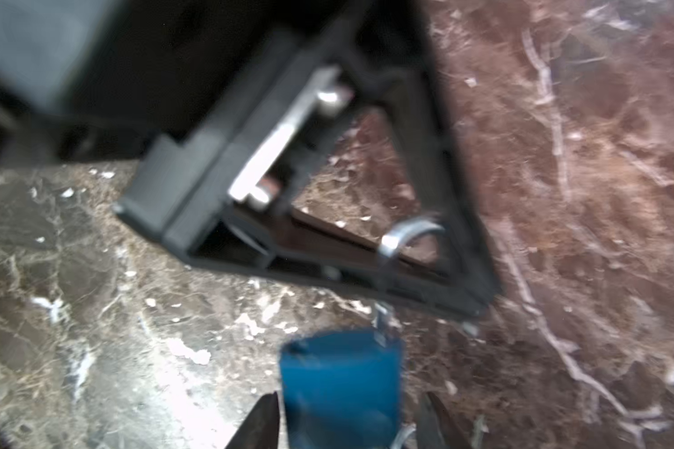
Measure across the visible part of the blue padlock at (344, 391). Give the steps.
Physical size ≈ 3.6 cm
Edges: (283, 398), (402, 385)
Size in the image = √((402 − 283)² + (398 − 385)²) = 120 px
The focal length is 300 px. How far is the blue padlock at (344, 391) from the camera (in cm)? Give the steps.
Distance = focal length × physical size ÷ size in the image = 300 × 3.6 ÷ 120 = 9.0 cm
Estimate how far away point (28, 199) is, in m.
0.231
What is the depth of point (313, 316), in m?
0.215
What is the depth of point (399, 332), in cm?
21.5
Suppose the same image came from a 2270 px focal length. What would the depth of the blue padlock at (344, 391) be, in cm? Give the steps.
Distance = focal length × physical size ÷ size in the image = 2270 × 3.6 ÷ 120 = 68.1 cm
